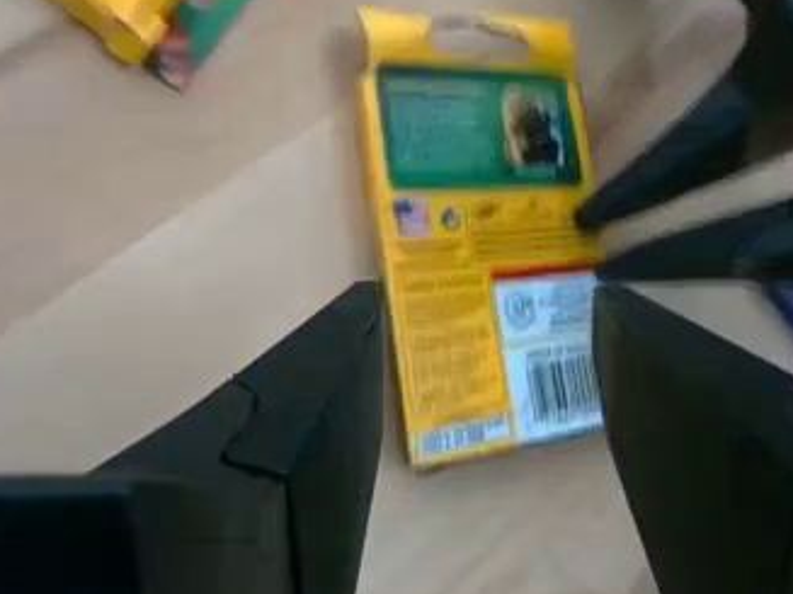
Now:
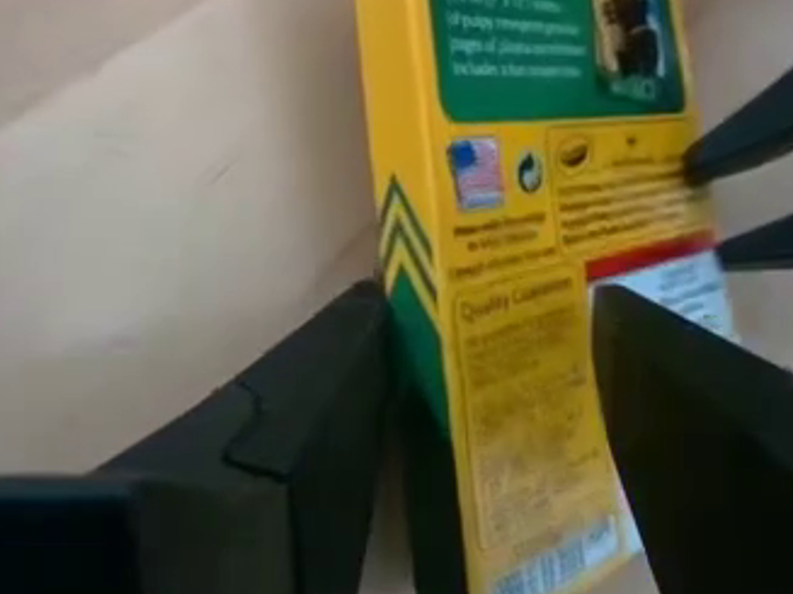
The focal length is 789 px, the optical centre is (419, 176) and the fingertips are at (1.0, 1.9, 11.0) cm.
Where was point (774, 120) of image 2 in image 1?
[625, 190]
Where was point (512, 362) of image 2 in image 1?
[436, 317]
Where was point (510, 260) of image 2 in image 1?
[436, 263]
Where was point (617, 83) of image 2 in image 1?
[521, 170]
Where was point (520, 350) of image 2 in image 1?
[442, 312]
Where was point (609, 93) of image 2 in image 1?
[514, 175]
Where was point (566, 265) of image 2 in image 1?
[477, 269]
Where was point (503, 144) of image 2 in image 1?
[431, 202]
